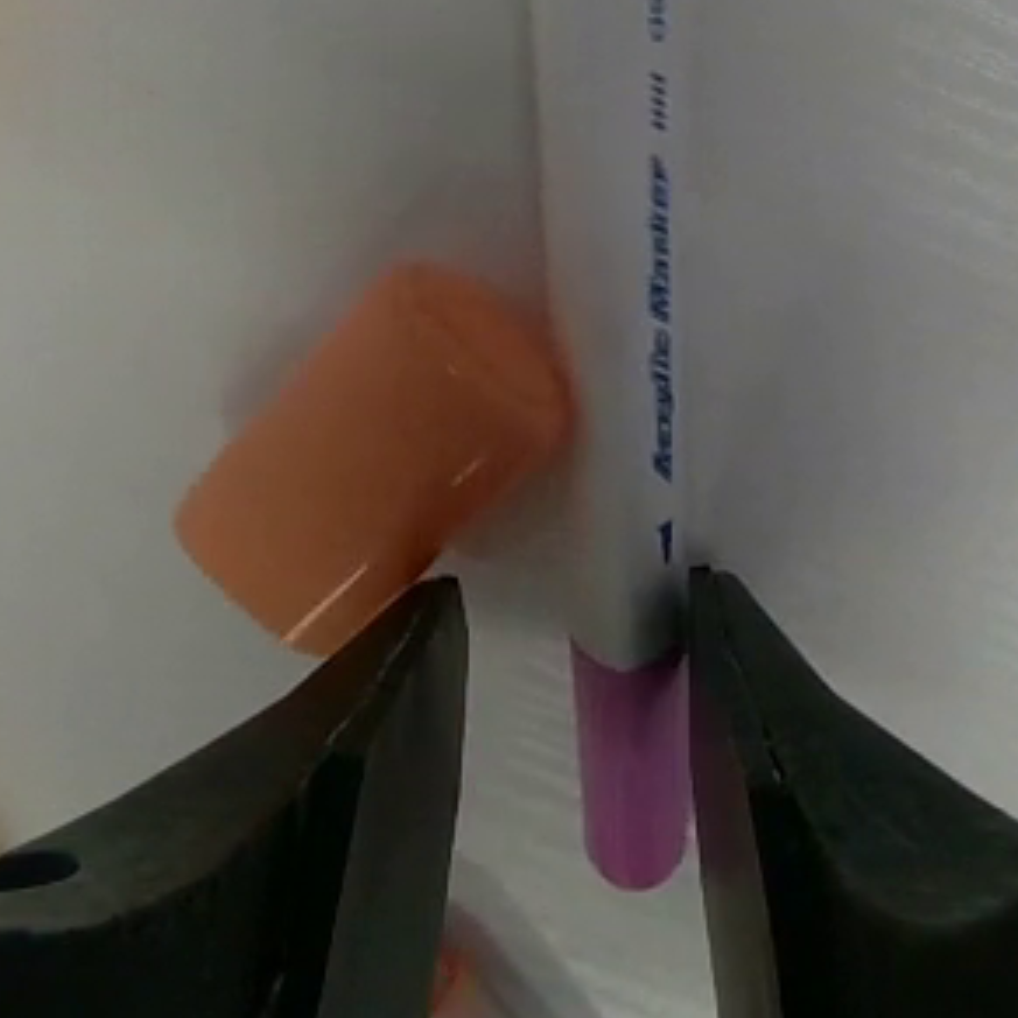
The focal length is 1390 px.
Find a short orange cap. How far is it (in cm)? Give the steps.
Location: (425, 407)
Opposite edges: (235, 599), (519, 314)
Size in the image = √((519 - 235)² + (599 - 314)²) = 402 px
True size ≈ 4.1 cm
Distance = focal length · true size / size in the image = 1390 · 4.1 / 402 = 14.2 cm
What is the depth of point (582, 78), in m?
0.127
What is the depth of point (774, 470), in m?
0.145
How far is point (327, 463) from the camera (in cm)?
13.6
